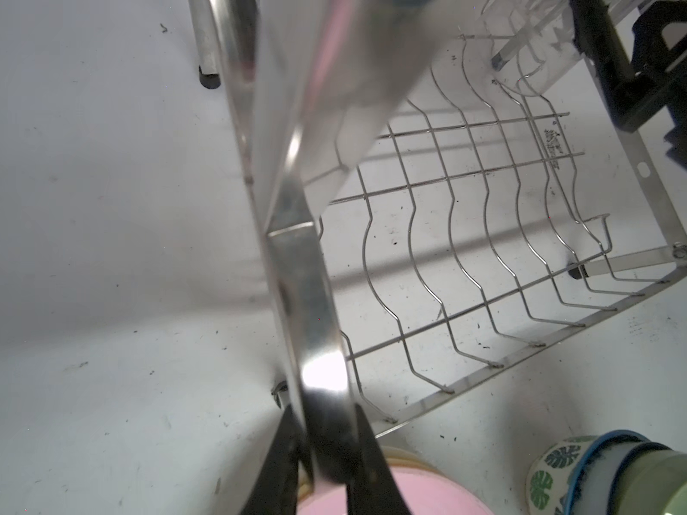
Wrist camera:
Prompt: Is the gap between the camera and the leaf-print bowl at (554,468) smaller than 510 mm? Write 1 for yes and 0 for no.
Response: 1

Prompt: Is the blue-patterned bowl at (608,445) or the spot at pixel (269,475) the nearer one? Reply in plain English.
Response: In the comparison between the blue-patterned bowl at (608,445) and the spot at pixel (269,475), the closer to the camera is the spot at pixel (269,475).

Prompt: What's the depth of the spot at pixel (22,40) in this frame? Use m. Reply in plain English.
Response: Along the camera's viewing axis, the spot at pixel (22,40) is 0.176 m out.

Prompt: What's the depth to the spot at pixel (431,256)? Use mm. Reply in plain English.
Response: The z-distance from the camera to the spot at pixel (431,256) is 246 mm.

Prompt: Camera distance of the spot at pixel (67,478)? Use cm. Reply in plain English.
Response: The spot at pixel (67,478) appears at a camera distance of 14.9 cm.

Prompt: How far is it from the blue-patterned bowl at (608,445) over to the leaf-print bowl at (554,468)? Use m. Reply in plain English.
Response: distance from the blue-patterned bowl at (608,445) to the leaf-print bowl at (554,468) is roughly 0.037 m

